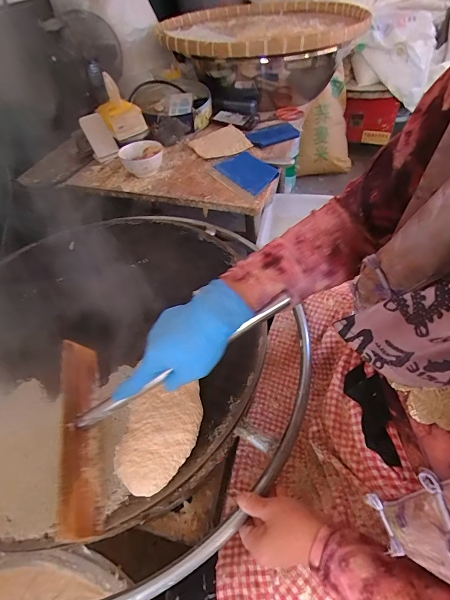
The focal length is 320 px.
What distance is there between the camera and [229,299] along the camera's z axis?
32.2cm

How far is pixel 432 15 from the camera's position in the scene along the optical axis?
58.01 inches

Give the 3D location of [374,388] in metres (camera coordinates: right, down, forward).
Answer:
(0.159, 0.094, 0.345)

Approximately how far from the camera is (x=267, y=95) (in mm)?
1105

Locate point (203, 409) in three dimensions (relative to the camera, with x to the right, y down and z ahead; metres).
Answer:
(-0.028, 0.142, 0.423)

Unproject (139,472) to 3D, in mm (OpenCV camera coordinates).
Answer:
(-96, 195, 367)

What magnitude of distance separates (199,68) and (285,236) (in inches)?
39.25

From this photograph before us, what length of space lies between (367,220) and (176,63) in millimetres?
1239

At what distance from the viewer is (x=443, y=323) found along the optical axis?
15.8cm

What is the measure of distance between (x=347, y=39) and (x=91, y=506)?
120.1 centimetres

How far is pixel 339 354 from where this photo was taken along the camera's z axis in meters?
0.552

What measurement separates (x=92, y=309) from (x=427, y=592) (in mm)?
414

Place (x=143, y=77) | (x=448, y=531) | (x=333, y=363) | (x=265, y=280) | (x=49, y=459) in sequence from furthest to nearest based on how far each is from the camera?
1. (x=143, y=77)
2. (x=333, y=363)
3. (x=49, y=459)
4. (x=265, y=280)
5. (x=448, y=531)

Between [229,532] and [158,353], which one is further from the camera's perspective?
[229,532]

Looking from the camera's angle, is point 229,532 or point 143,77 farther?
point 143,77

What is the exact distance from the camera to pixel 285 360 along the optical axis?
25.09 inches

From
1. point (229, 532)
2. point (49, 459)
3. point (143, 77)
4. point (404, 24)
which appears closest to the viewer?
point (229, 532)

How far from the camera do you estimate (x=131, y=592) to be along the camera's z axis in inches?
13.52

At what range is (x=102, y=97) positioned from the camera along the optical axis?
1.183 metres

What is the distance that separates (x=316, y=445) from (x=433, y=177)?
15.14 inches

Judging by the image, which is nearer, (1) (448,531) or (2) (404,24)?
(1) (448,531)

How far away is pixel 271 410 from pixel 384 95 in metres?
1.807

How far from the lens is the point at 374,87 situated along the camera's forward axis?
5.367 ft
